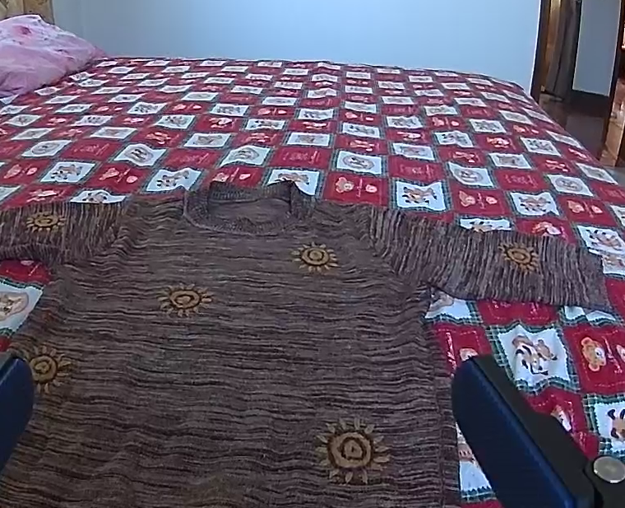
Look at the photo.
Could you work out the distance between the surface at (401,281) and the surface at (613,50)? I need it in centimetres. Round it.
450

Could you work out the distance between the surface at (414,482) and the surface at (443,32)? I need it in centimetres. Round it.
240

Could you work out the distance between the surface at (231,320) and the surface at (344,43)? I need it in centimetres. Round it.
218

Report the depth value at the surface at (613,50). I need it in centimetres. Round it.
369

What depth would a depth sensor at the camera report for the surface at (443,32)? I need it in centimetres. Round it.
230

